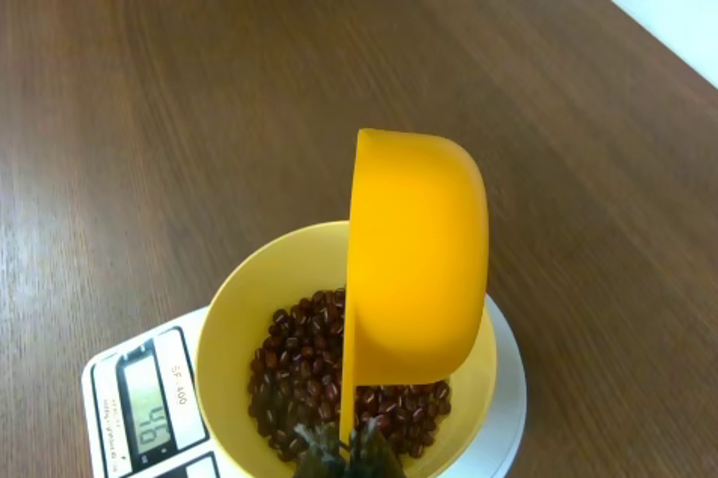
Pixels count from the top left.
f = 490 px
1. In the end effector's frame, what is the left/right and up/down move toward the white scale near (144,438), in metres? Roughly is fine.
To center the white scale near (144,438) on the tool axis, the gripper moves 0.11 m to the left and 0.11 m down.
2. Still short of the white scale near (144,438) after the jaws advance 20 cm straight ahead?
No
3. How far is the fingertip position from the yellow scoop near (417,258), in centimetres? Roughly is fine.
Around 4 cm, I'd say.
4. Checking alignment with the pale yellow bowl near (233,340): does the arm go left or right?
I'm going with left.
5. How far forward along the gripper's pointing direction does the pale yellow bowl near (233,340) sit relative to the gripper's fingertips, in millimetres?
110 mm from the fingertips.
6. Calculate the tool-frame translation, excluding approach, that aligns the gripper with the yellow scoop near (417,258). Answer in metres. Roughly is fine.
To line the gripper up with the yellow scoop near (417,258) in its own frame, it should move 0.01 m to the right and 0.03 m up.
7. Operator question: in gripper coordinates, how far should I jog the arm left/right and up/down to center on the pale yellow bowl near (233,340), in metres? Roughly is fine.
Move the gripper 0.05 m to the left and 0.05 m down.
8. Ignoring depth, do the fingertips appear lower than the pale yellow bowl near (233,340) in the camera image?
Yes.
